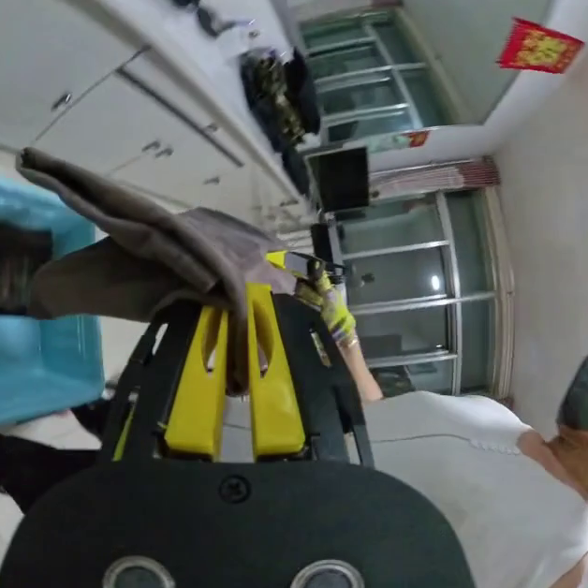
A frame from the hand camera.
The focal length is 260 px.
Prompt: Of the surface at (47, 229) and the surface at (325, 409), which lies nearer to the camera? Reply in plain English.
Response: I'd say the surface at (325, 409).

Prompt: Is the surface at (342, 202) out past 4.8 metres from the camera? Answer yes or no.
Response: No

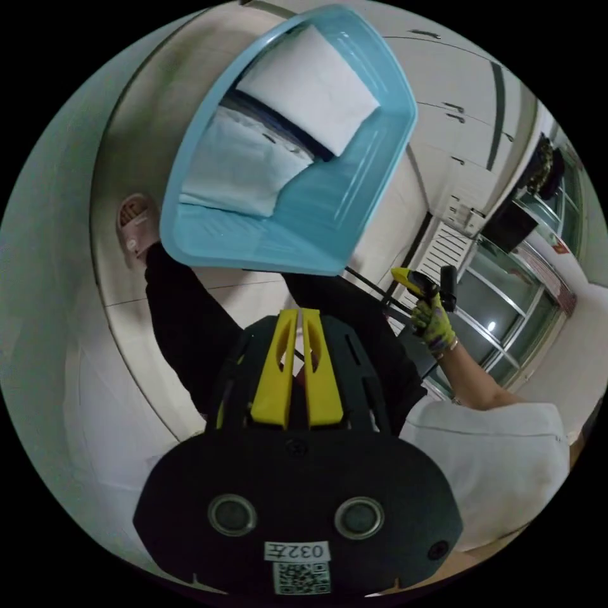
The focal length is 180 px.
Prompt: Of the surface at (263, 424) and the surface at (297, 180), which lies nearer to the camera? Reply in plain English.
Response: I'd say the surface at (263, 424).

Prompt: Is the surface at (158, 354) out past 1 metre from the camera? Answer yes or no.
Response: No

